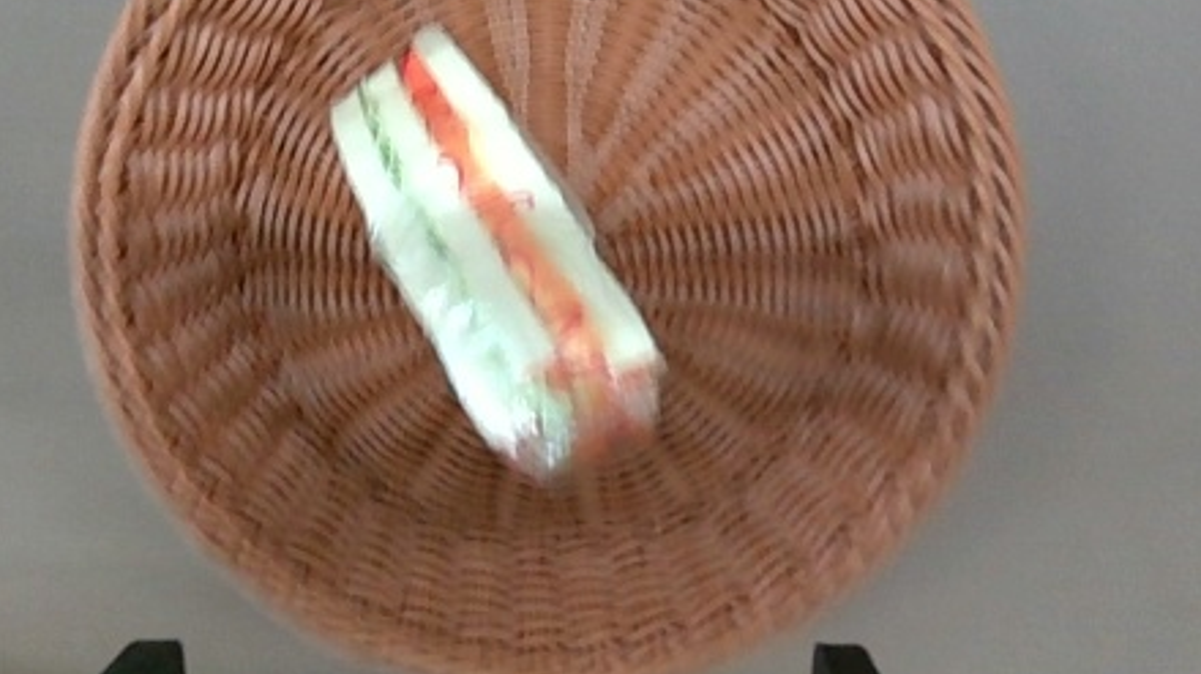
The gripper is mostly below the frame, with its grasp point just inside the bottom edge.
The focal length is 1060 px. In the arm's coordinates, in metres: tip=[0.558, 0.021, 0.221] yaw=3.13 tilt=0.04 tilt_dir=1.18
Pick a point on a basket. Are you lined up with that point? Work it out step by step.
Basket: pixel (852, 115)
Spot straight below the gripper: (540, 449)
Error right in the picture: about 0.100 m
Error up in the picture: about 0.079 m
Picture right, in the arm's axes = (cos(yaw), sin(yaw)) = (cos(3.13), sin(3.13)) = (-1.000, 0.012)
Picture up, in the arm's axes = (-sin(yaw), cos(yaw)) = (-0.012, -1.000)
Move = error right * picture right + error up * picture up = 0.100 * (-1.000, 0.012) + 0.079 * (-0.012, -1.000) = (-0.101, -0.078) m
Target = tip + move = (0.558, 0.021) + (-0.101, -0.078) = (0.457, -0.057) m
Distance to move = sqrt((-0.101)^2 + (-0.078)^2) = 0.128 m
Lined up (within 0.02 m)? 0.128 >= 0.02, so no
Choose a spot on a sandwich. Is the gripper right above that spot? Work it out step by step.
Sandwich: pixel (498, 257)
Spot straight below the gripper: (540, 449)
Error right in the picture: about -0.012 m
Error up in the picture: about 0.046 m
Picture right, in the arm's axes = (cos(yaw), sin(yaw)) = (cos(3.13), sin(3.13)) = (-1.000, 0.012)
Picture up, in the arm's axes = (-sin(yaw), cos(yaw)) = (-0.012, -1.000)
Move = error right * picture right + error up * picture up = -0.012 * (-1.000, 0.012) + 0.046 * (-0.012, -1.000) = (0.011, -0.046) m
Target = tip + move = (0.558, 0.021) + (0.011, -0.046) = (0.569, -0.025) m
Distance to move = sqrt(0.011^2 + (-0.046)^2) = 0.047 m
Lined up (within 0.02 m)? 0.047 >= 0.02, so no
